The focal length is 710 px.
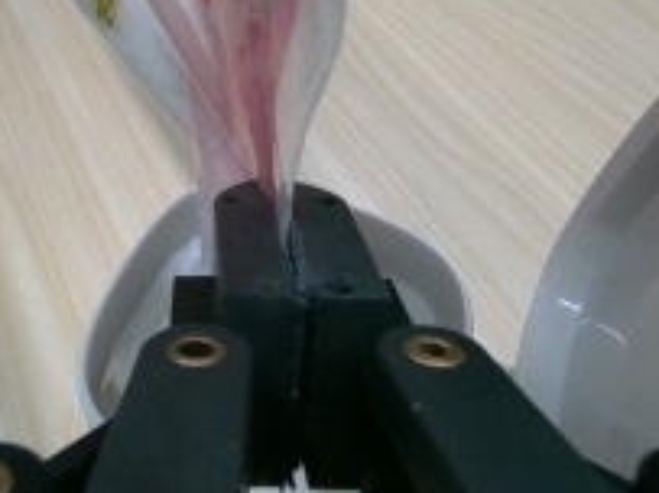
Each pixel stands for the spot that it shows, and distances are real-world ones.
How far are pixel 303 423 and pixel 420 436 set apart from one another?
0.022m

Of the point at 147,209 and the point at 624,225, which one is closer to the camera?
the point at 624,225

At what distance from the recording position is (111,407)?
0.123 metres

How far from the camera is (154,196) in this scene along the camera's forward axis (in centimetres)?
29.3

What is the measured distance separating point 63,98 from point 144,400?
0.293 metres

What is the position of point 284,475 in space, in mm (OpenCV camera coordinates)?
(-6, 27, 86)

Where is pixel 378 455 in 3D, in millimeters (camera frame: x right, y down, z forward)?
(5, 23, 80)

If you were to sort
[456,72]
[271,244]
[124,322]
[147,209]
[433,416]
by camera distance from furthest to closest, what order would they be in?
[456,72] → [147,209] → [124,322] → [271,244] → [433,416]

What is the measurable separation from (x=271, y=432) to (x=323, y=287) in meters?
0.018

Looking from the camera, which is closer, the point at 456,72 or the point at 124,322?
the point at 124,322

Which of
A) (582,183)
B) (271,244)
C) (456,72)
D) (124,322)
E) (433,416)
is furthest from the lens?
(456,72)

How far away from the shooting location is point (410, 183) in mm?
314

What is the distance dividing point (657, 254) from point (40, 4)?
1.119ft

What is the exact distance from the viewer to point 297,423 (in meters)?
0.085

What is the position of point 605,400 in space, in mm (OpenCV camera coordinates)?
(46, 26, 133)

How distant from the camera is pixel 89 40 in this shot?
13.72 inches

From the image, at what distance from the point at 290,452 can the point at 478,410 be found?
0.091 feet

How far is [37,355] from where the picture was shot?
24.4 centimetres

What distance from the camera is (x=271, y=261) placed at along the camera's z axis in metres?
0.087

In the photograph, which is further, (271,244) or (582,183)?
(582,183)

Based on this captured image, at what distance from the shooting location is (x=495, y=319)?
0.909 ft

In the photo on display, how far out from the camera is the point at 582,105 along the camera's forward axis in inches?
14.04

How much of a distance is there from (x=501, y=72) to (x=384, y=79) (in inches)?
2.34
